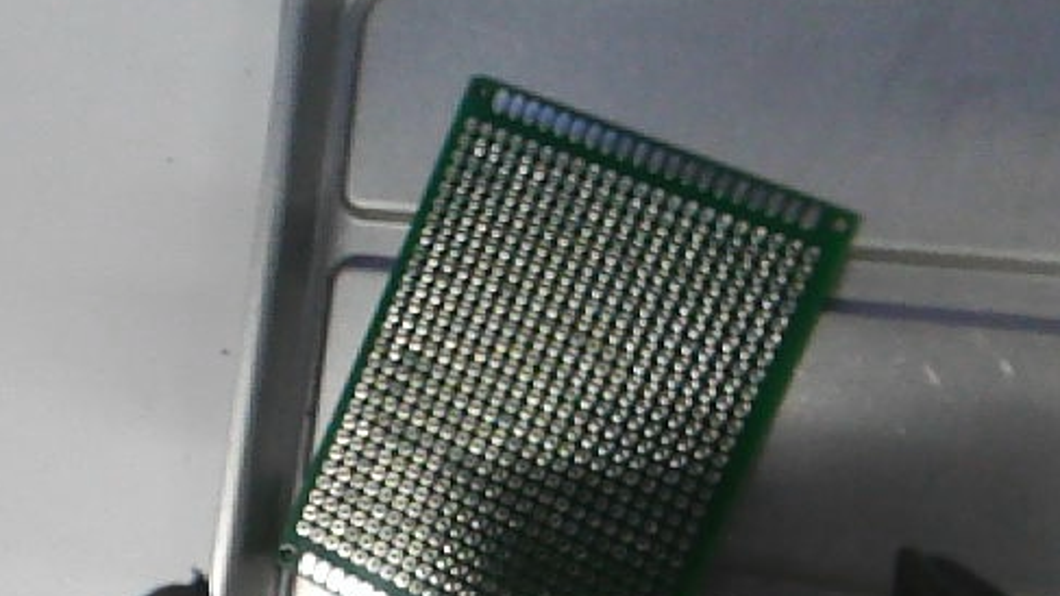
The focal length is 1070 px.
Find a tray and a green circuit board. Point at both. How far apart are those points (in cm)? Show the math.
Tray: pixel (991, 68), depth ~ 14.5 cm
Green circuit board: pixel (599, 305), depth ~ 15.7 cm
Offset in the image plane ~ 6.0 cm
Depth offset = 15.7 - 14.5 = 1.2 cm
Total distance = sqrt(offset in the image plane**2 + depth offset**2) = sqrt(6.0**2 + 1.2**2) = 6.1 cm
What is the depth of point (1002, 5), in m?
0.145
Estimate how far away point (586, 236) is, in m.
0.158
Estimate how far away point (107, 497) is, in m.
0.181
